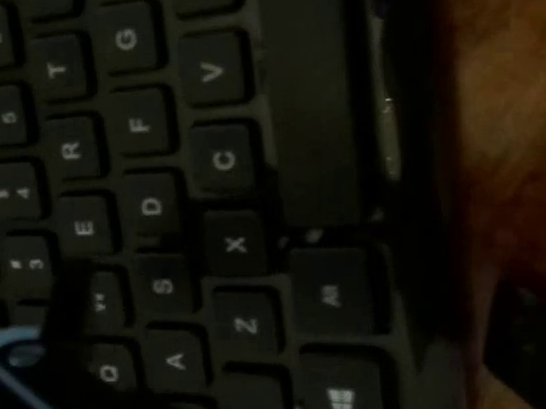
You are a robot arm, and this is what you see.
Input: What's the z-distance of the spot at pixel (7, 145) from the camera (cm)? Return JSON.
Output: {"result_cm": 16.9}
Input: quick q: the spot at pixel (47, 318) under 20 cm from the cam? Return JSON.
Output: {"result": true}
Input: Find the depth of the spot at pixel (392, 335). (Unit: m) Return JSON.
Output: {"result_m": 0.148}
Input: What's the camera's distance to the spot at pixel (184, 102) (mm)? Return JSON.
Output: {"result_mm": 152}
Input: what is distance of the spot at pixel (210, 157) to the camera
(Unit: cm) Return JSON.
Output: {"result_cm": 15.3}
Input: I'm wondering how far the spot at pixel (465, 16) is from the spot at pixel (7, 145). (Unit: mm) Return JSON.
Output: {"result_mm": 104}
